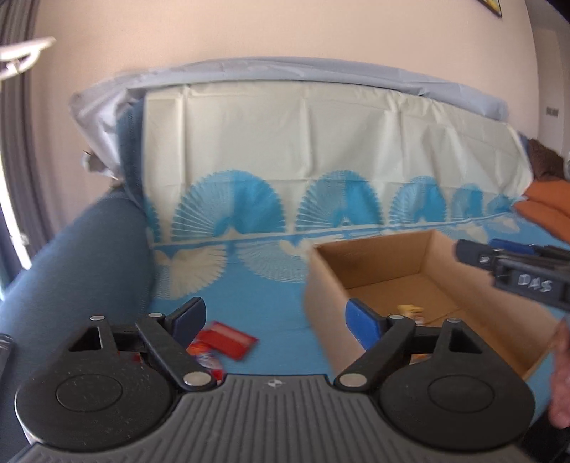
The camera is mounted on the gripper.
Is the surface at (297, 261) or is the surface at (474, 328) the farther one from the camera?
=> the surface at (297, 261)
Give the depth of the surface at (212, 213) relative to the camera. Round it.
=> 59 cm
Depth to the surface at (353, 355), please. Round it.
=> 27 cm
